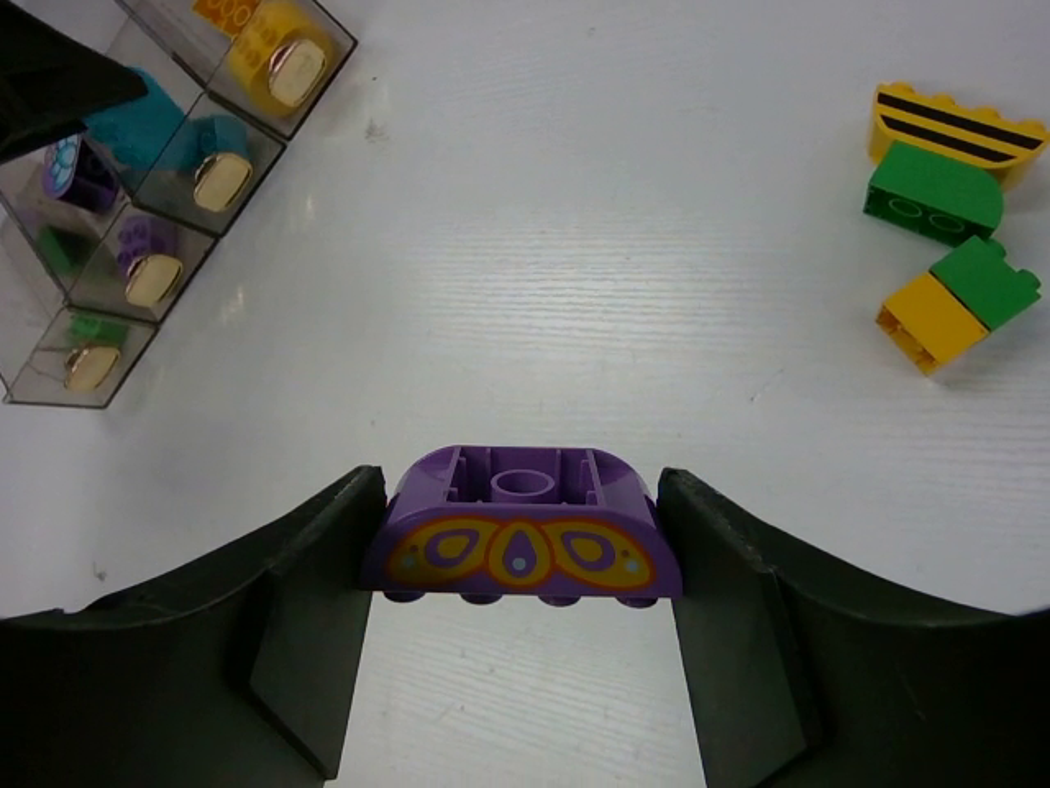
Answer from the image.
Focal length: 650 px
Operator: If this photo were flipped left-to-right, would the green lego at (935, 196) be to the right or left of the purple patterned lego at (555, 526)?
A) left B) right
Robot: A
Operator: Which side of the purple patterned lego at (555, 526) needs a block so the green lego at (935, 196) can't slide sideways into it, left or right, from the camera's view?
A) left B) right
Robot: B
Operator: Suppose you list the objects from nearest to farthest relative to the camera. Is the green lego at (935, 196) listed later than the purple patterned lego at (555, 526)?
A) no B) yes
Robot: B
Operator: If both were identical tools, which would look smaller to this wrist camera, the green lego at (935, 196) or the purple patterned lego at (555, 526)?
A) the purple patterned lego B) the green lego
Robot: B
